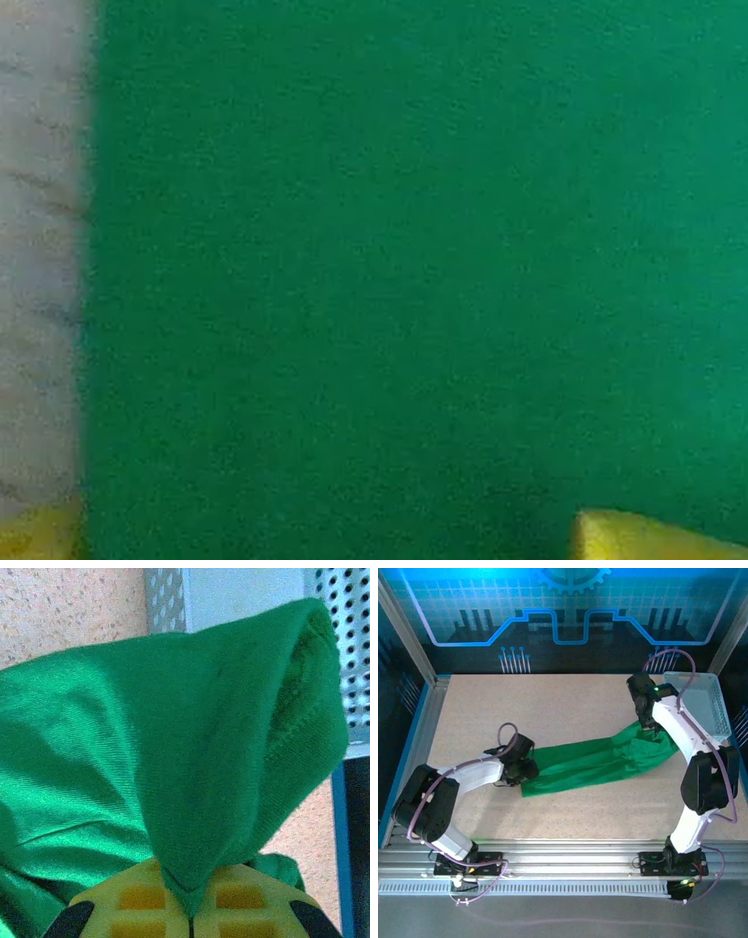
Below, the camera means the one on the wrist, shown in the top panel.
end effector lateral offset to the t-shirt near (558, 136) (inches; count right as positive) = 1
